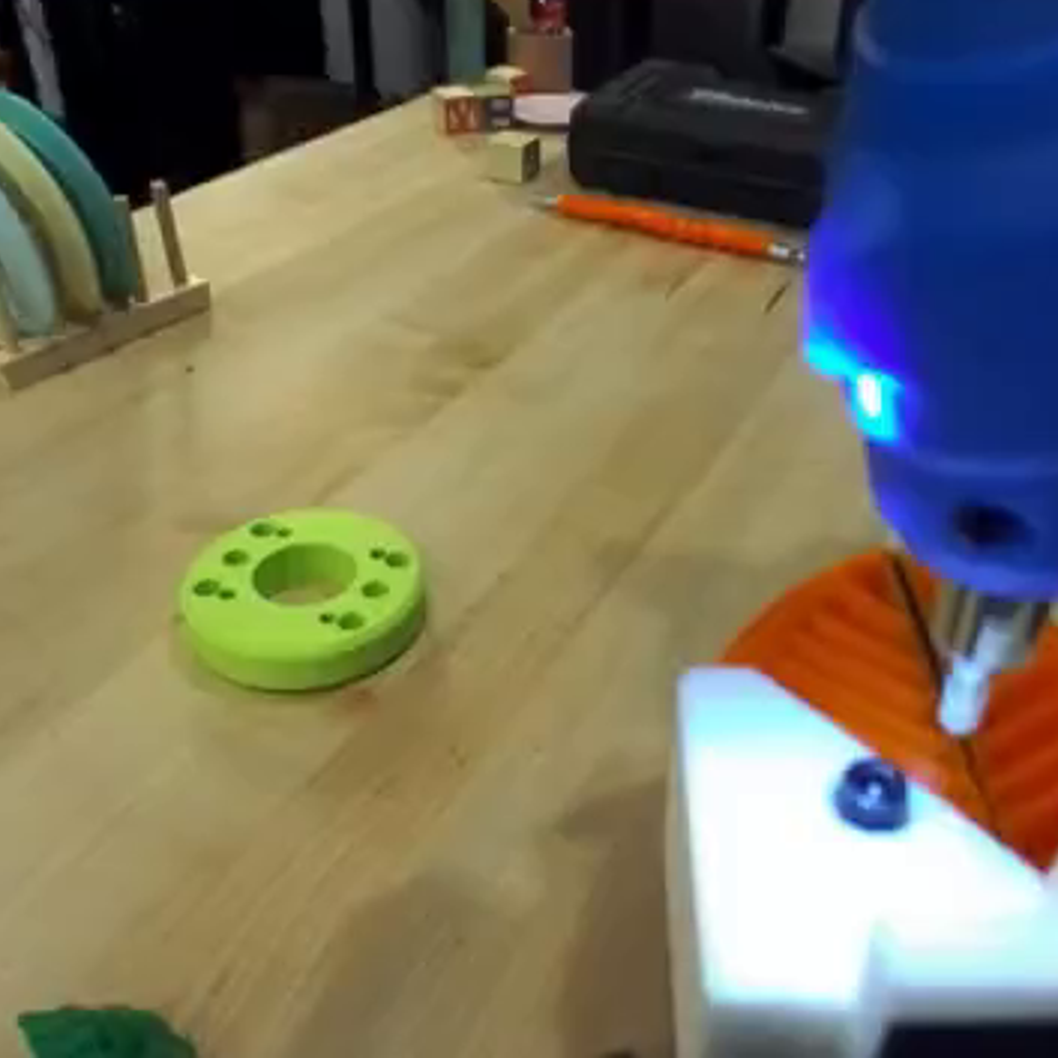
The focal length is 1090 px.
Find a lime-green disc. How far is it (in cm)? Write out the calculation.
Pixel: (307, 603)
Edge pixels: (178, 600), (424, 600)
Size in the image = 424 - 178 = 246 px
Physical size: about 8.7 cm
Depth = focal length * physical size / size in the image = 1090 * 8.7 / 246 = 38.5 cm
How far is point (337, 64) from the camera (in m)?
2.55
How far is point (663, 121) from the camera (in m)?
0.79
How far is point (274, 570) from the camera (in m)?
0.42
